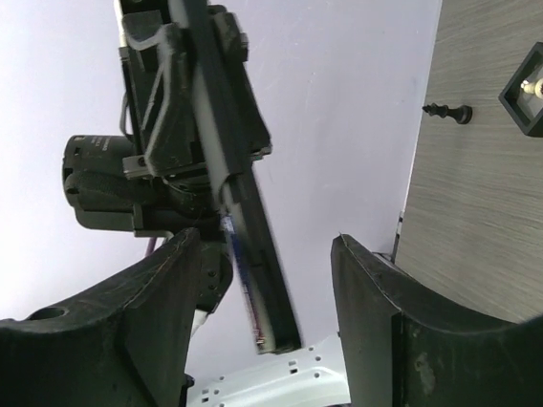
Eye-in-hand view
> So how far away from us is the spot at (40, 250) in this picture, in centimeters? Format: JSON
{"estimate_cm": 68.5}
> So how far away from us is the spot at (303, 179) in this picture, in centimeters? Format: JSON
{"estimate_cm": 73.0}
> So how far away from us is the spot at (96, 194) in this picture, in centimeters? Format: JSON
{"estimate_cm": 29.2}
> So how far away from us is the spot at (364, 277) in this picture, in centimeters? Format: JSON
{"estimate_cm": 9.9}
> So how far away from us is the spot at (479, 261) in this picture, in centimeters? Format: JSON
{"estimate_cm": 48.8}
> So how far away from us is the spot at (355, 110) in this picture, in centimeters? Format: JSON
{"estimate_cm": 72.0}
